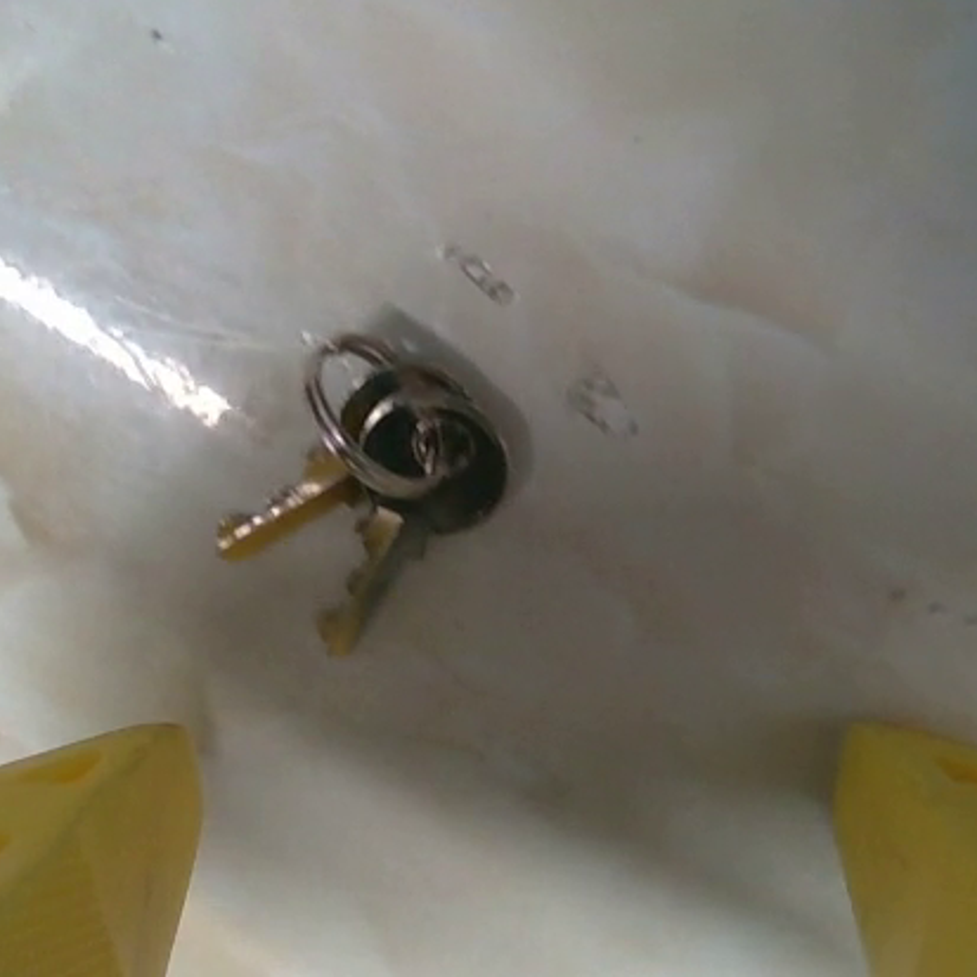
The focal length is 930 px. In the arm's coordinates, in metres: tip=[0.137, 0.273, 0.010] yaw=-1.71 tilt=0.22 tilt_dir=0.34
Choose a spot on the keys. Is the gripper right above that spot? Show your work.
Keys: pixel (374, 476)
Where the gripper would land: (520, 750)
Offset right in the image ~ -0.013 m
Offset up in the image ~ 0.031 m
Image right, in the arm's axes = (cos(yaw), sin(yaw)) = (cos(-1.71), sin(-1.71)) = (-0.139, -0.990)
Image up, in the arm's axes = (-sin(yaw), cos(yaw)) = (0.990, -0.139)
Move = offset right * image right + offset up * image up = -0.013 * (-0.139, -0.990) + 0.031 * (0.990, -0.139) = (0.032, 0.009) m
New position = tip + move = (0.137, 0.273) + (0.032, 0.009) = (0.169, 0.282) m
Distance to move = sqrt(0.032**2 + 0.009**2) = 0.033 m
Lined up (within 0.02 m)? 0.033 >= 0.02, so no
